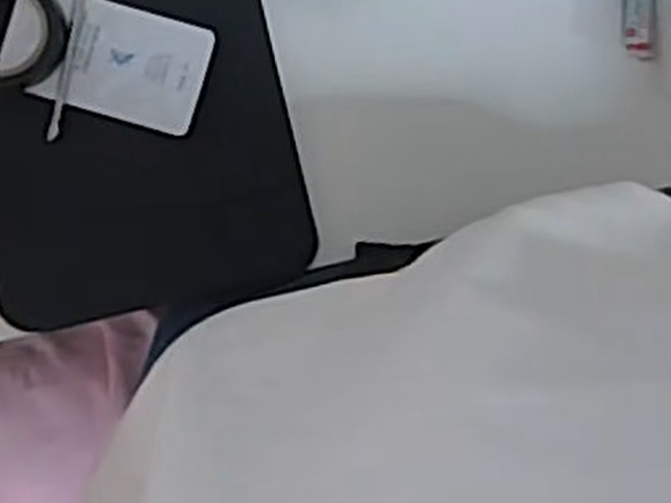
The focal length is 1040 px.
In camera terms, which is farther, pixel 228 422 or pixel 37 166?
pixel 37 166

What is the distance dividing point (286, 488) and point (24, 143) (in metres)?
0.383

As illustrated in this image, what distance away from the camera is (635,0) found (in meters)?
0.576

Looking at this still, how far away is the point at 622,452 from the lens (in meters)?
0.245

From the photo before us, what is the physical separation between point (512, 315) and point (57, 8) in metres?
0.367

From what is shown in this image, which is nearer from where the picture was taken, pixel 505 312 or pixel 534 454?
pixel 534 454

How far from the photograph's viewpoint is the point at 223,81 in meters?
0.588

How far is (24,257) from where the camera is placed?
1.983ft

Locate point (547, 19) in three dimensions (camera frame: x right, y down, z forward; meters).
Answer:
(0.123, -0.135, 0.590)

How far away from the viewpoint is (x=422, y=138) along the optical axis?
618mm

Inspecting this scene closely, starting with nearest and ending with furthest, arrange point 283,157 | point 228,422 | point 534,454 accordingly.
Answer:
point 534,454
point 228,422
point 283,157

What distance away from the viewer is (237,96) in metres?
0.591

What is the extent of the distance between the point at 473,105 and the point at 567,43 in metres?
0.066

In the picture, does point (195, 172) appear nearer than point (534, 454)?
No

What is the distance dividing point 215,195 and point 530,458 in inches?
15.01

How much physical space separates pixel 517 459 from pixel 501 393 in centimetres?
3.1

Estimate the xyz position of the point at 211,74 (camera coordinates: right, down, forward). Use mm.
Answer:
(-69, -99, 586)

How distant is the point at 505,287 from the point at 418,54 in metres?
0.302

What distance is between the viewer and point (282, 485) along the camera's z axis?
26.7cm

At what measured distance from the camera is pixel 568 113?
1.978ft

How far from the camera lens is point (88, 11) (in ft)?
1.910

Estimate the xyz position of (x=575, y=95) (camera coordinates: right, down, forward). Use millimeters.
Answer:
(142, -92, 599)

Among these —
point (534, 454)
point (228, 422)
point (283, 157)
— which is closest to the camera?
point (534, 454)
